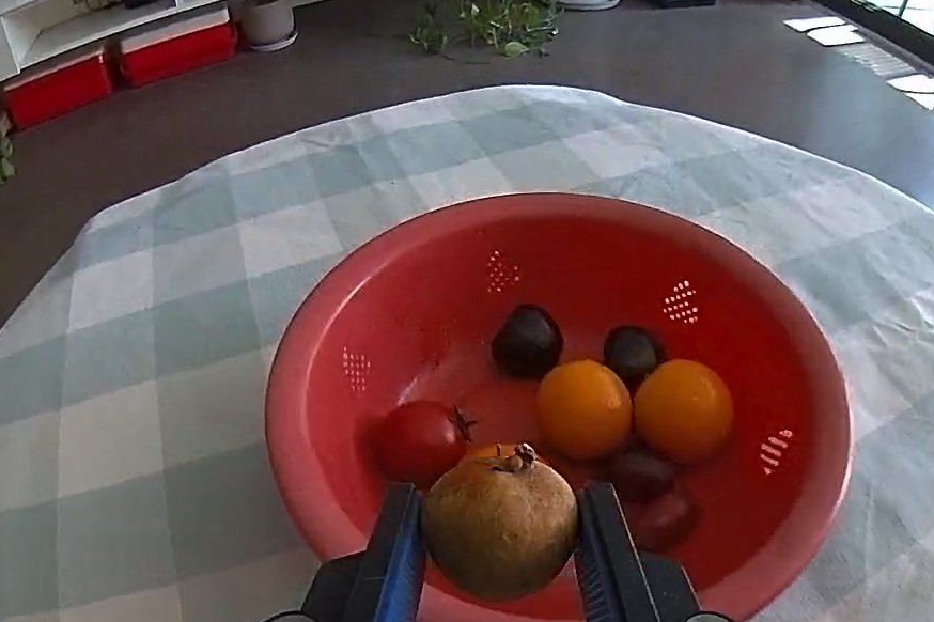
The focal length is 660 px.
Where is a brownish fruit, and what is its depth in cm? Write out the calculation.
Pixel: (503, 518)
Endpoints: (447, 578), (555, 470)
Size in pixels = √((555 - 447)² + (578 - 470)²) = 153 px
Actual size ≈ 2.8 cm
Depth = focal length × actual size / size in pixels = 660 × 2.8 / 153 = 12.1 cm
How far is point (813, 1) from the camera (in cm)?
220.6
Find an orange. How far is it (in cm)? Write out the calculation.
Pixel: (681, 402)
Endpoints: (649, 376), (721, 448)
Size in pixels = √((721 - 649)² + (448 - 376)²) = 102 px
Actual size ≈ 3.9 cm
Depth = focal length × actual size / size in pixels = 660 × 3.9 / 102 = 25.2 cm
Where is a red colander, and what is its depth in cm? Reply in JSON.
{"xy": [402, 321], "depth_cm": 27.2}
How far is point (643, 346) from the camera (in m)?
0.271
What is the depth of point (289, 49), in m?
1.758
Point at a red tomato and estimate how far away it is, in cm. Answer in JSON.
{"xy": [420, 441], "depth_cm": 24.1}
